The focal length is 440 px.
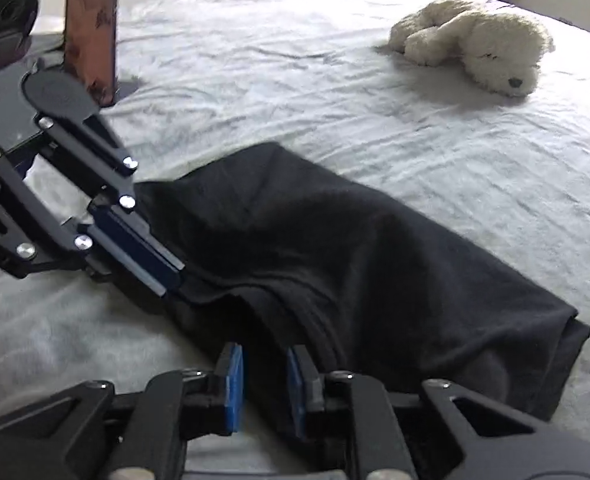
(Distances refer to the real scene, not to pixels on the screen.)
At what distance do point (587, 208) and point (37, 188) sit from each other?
49.4cm

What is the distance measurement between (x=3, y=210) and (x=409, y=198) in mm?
274

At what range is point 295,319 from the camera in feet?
0.63

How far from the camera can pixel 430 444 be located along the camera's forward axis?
2.88 inches

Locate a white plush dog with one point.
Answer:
(477, 45)

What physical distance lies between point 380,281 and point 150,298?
0.381 ft

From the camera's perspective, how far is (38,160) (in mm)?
378

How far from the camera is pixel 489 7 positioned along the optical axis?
22.83 inches

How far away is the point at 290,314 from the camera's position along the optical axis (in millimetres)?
193

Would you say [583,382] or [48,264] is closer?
[48,264]

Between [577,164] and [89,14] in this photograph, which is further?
[89,14]

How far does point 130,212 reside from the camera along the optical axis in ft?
0.67

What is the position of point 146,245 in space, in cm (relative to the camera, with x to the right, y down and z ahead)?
(-6.9, 0.2, 19.7)

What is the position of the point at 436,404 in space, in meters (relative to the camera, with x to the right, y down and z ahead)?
(0.028, 0.032, 0.079)

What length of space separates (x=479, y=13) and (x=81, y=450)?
0.64m

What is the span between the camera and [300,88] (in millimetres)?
504

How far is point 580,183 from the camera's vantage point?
36.3 cm

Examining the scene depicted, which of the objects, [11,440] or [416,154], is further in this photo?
[416,154]
